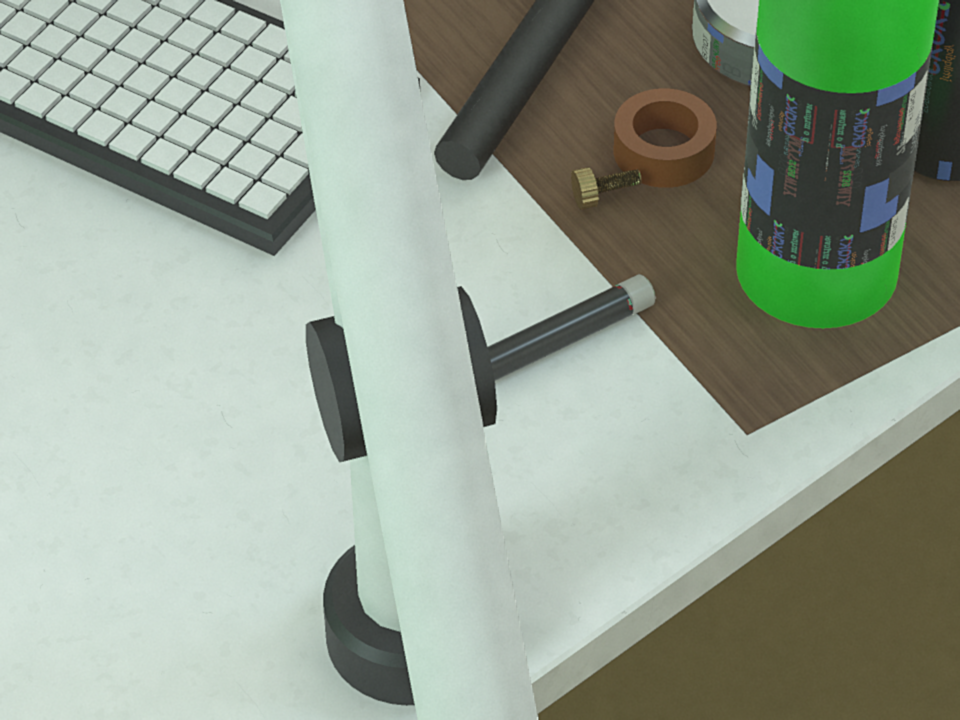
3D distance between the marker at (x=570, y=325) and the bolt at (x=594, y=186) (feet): 0.3
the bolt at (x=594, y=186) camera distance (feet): 4.6
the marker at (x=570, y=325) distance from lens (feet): 4.4
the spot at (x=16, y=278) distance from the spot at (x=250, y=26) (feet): 0.6
